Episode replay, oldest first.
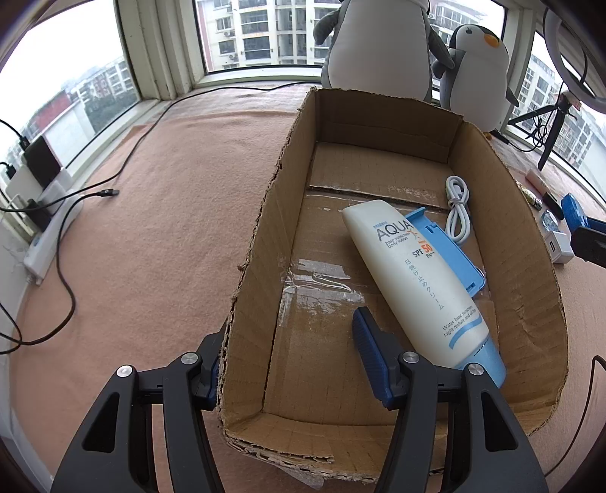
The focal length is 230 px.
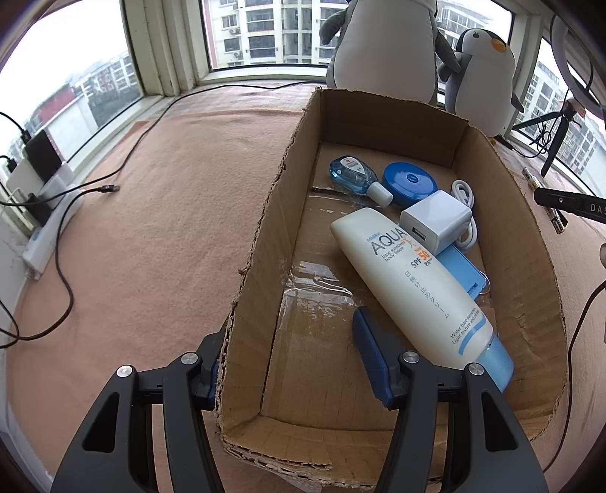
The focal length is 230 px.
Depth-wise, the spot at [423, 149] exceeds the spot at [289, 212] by 0.066 m.
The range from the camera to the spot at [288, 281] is 0.135 m.
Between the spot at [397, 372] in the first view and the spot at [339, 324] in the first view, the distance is 0.068 m.
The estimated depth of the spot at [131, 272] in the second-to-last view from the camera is 0.172 m.
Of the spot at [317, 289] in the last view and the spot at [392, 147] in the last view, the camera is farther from the spot at [392, 147] in the last view.
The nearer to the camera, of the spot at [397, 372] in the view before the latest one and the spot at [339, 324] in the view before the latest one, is the spot at [397, 372] in the view before the latest one.
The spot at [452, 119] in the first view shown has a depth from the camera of 0.173 m.
